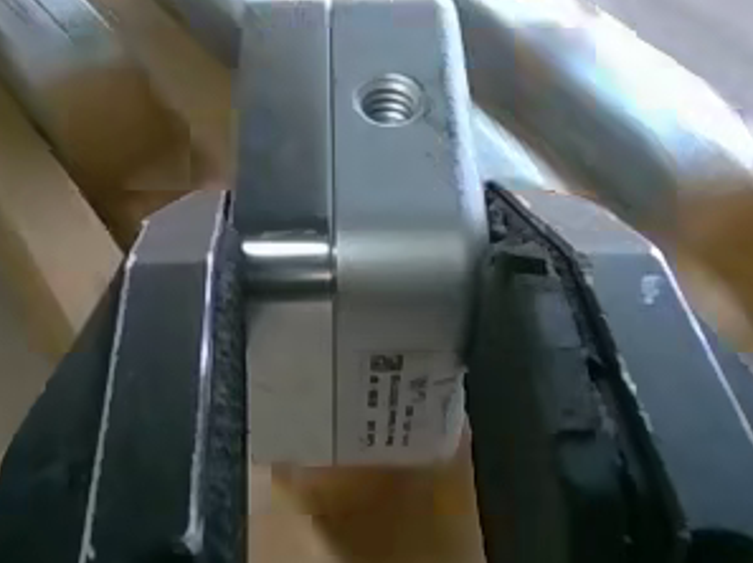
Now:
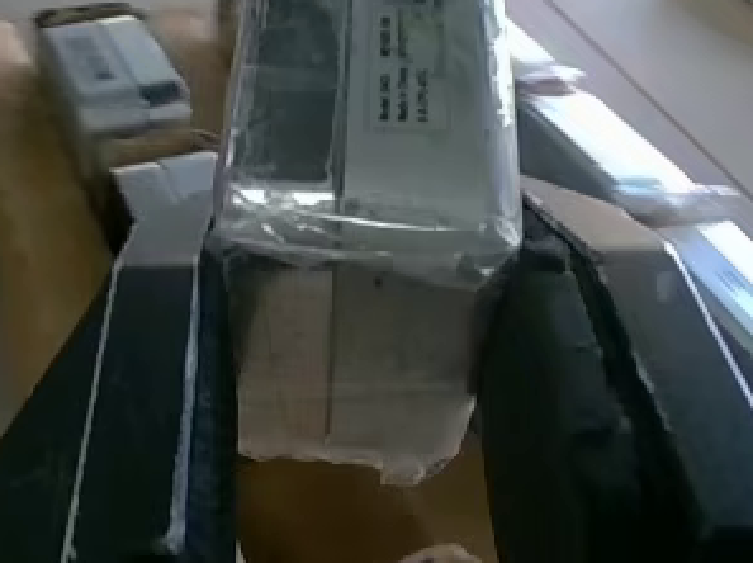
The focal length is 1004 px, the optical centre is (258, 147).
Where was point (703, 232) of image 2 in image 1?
[592, 53]
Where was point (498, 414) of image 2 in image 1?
on the gripper
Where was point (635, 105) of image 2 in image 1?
out of view
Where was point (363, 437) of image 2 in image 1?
on the gripper
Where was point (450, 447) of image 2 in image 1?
on the gripper
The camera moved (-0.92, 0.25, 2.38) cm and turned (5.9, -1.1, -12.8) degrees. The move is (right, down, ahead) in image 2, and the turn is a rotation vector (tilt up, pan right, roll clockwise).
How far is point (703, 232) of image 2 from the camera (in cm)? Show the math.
In image 1: (592, 53)
Lens distortion: small
Corrected for the turn = (592, 53) rotated by (-5.9, 1.1, 12.8) degrees = (614, 234)
Parallax in x = 614 - 703 = -89 px
Pixels from centre = 614 - 258 = 356 px
Depth = (focal length * move right - pixels from centre * move ahead) / parallax = (1004 * (-0.92) - 356 * 2.38) / (-89) = (-923.68 - 847.28) / (-89) = -1770.96 / (-89) = 19.9 cm
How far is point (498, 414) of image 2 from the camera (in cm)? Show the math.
In image 1: it moves with the camera, so can't triangulate
Estimated depth: about 8.3 cm
